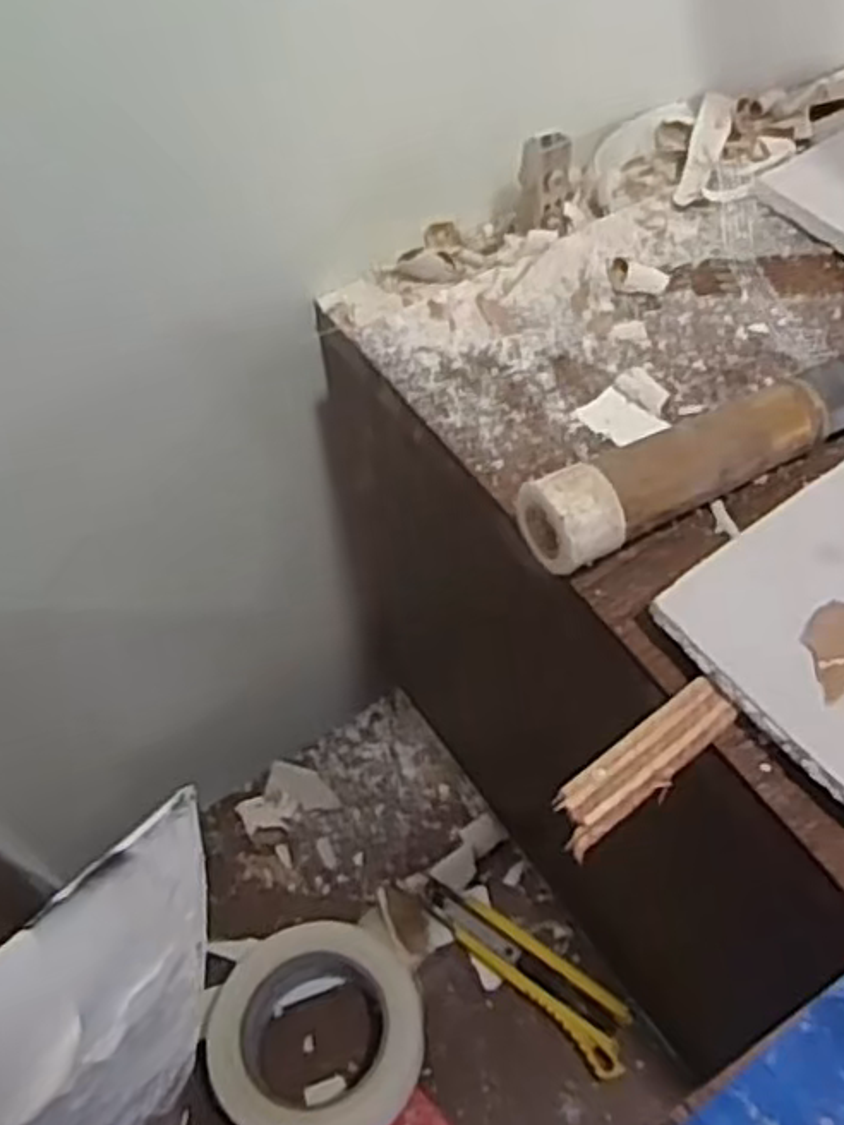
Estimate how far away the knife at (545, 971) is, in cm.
63.9
